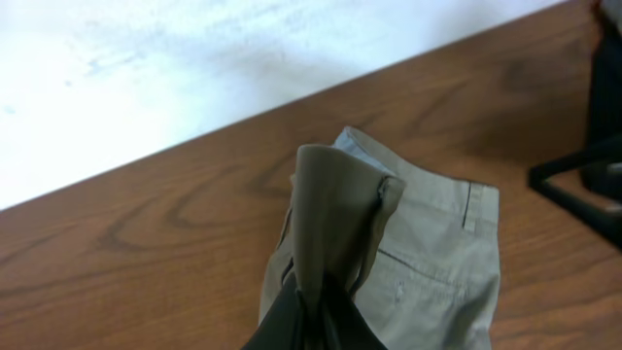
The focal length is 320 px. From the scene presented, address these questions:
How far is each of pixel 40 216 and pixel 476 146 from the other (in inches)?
22.23

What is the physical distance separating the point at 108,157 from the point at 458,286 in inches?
17.34

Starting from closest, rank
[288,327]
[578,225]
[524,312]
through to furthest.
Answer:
[288,327] → [524,312] → [578,225]

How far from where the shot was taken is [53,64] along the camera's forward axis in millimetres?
283

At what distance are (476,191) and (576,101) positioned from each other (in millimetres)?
167

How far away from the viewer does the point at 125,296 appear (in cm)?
35.6

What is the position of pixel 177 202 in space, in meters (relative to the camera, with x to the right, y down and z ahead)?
(-0.171, 0.034, 0.394)

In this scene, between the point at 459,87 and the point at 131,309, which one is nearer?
the point at 131,309

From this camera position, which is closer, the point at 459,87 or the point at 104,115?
the point at 104,115

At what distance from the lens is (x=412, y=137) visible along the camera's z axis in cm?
37.8

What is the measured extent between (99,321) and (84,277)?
0.059 m

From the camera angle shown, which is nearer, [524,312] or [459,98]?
[524,312]

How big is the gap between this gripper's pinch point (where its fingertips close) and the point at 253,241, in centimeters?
27.5

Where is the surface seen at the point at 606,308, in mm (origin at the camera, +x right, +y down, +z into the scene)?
(262, 119, 280)

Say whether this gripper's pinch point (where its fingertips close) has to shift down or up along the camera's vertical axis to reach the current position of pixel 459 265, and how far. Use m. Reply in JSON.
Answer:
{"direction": "down", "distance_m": 0.056}

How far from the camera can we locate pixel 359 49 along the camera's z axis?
1.255 ft

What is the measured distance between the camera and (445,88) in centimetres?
39.8

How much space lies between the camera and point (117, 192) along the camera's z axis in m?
0.414

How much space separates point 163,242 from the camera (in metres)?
0.375

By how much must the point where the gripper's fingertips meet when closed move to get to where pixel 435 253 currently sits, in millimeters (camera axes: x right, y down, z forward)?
(125, 45, 226)

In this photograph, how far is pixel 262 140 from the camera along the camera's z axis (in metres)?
0.410

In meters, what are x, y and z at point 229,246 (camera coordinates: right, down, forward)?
(-0.096, 0.081, 0.360)

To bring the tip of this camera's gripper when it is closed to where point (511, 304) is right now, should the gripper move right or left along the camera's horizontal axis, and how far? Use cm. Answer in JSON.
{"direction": "right", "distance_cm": 18.6}

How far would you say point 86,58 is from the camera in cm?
28.7

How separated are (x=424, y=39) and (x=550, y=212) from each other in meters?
0.250

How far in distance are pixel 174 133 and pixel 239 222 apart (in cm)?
14.8

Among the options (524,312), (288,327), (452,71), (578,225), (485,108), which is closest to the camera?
(288,327)
